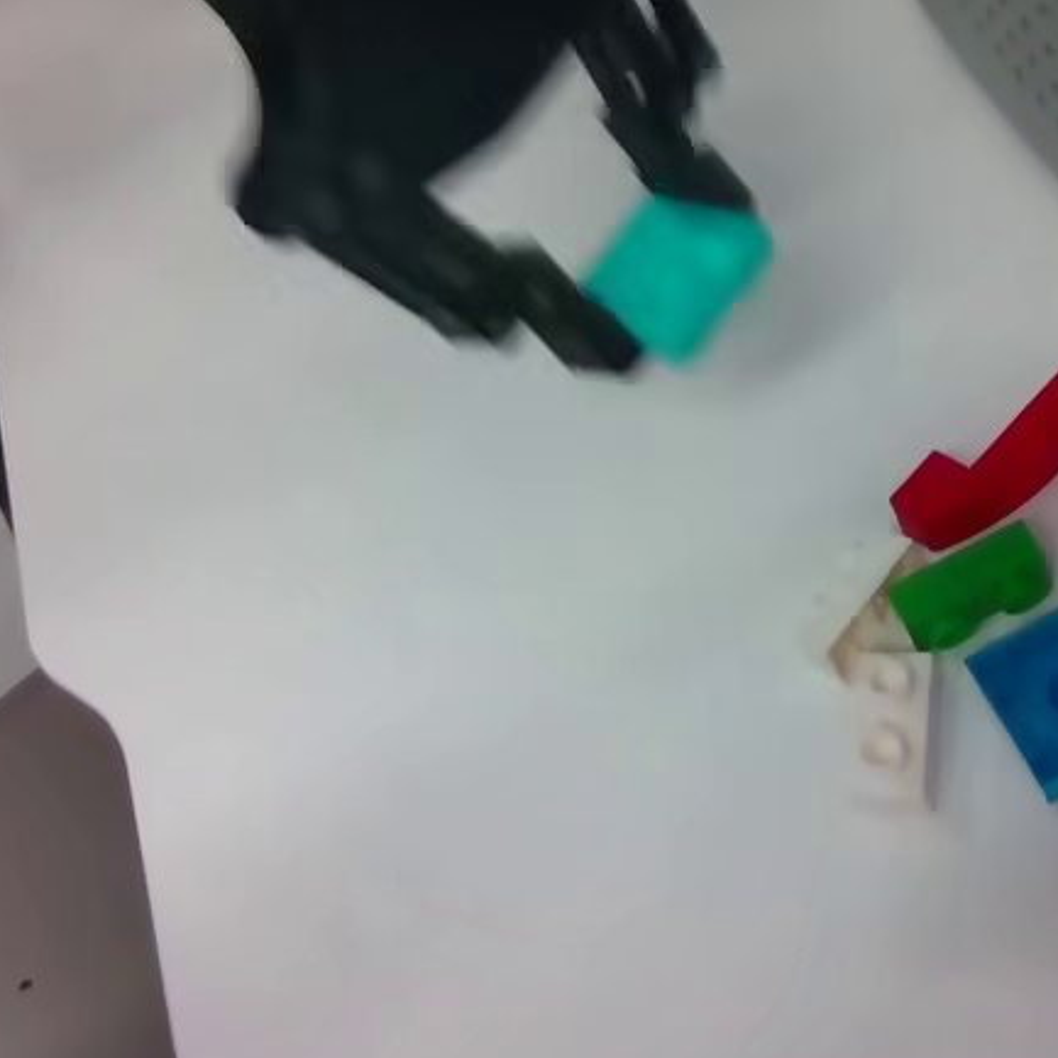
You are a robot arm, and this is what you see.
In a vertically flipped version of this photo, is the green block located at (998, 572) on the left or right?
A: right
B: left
A

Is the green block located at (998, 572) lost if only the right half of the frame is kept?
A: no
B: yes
A

